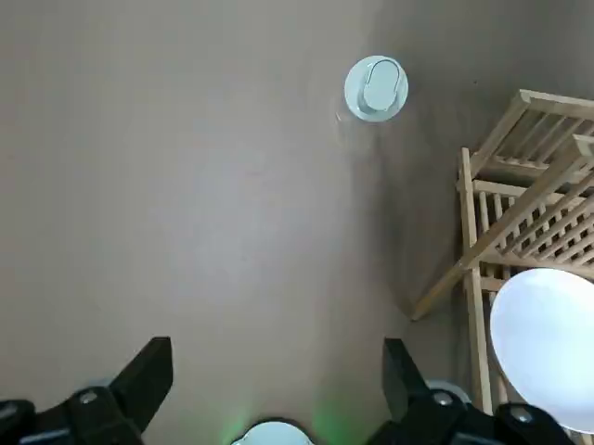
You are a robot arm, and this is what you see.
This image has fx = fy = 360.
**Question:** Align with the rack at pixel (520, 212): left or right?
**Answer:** right

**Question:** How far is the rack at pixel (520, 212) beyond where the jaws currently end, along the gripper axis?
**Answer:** 22.6 centimeters

